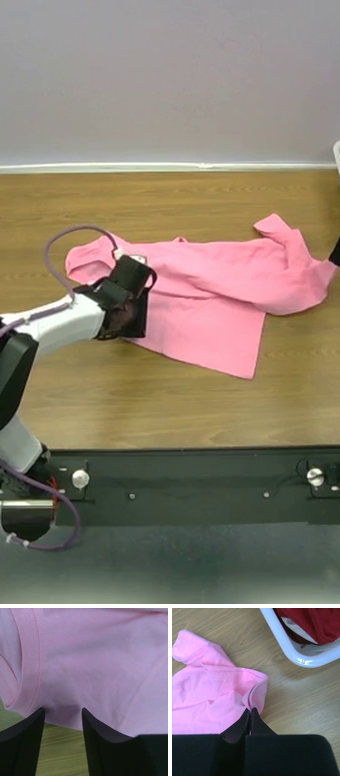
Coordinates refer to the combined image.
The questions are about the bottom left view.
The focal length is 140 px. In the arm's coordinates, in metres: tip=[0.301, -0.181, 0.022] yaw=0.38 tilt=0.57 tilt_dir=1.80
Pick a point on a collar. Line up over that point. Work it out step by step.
Collar: pixel (30, 660)
Going straight down, the gripper lands at: (61, 708)
Error right in the picture ≈ -0.030 m
Error up in the picture ≈ 0.053 m
Picture right, in the arm's axes = (cos(yaw), sin(yaw)) = (cos(0.38), sin(0.38)) = (0.929, 0.371)
Picture up, in the arm's axes = (-sin(yaw), cos(yaw)) = (-0.371, 0.929)
Move = error right × picture right + error up × picture up = -0.030 × (0.929, 0.371) + 0.053 × (-0.371, 0.929) = (-0.048, 0.038) m
Goal = tip + move = (0.301, -0.181) + (-0.048, 0.038) = (0.253, -0.143) m
Length of the move = √((-0.048)² + 0.038²) = 0.061 m
Already lined up (within 0.02 m)? 0.061 ≥ 0.02, so no
